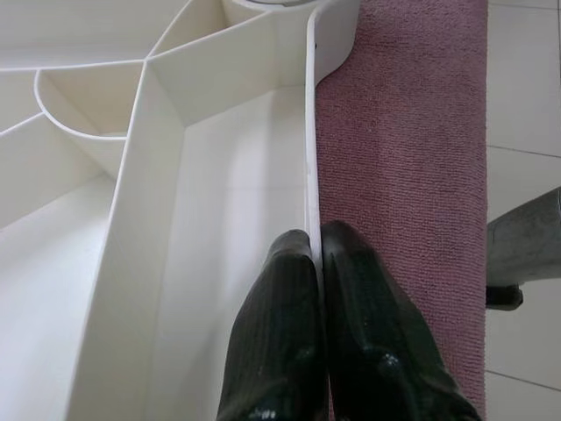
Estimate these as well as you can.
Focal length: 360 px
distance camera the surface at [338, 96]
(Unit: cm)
15.5 centimetres
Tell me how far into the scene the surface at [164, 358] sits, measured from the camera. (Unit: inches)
4.8 inches
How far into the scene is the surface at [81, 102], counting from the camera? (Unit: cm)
15.4 centimetres
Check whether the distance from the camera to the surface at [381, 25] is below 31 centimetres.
yep
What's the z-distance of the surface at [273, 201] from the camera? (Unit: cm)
14.7 centimetres
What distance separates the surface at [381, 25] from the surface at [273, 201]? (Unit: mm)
101 millimetres
